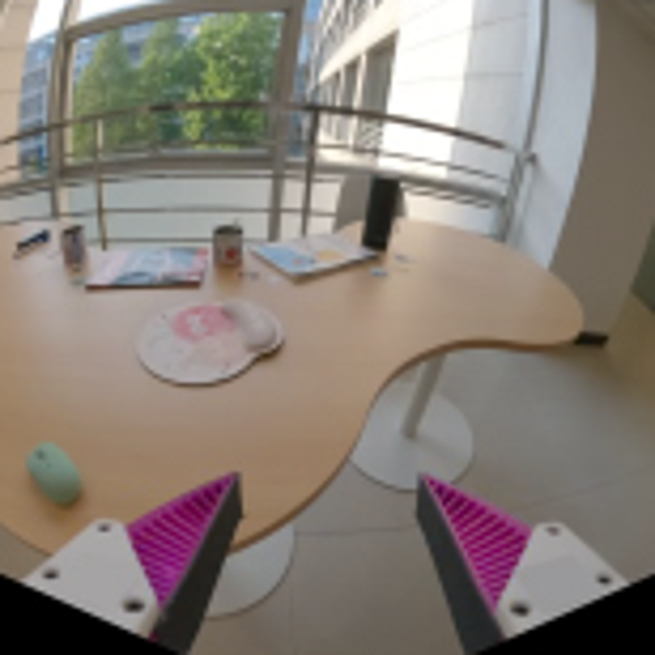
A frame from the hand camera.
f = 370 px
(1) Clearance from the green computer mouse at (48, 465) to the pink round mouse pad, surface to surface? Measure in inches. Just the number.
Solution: 7.8
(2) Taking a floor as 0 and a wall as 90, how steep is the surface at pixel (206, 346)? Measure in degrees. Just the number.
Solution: 1
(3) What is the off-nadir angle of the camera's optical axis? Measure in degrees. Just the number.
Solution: 57
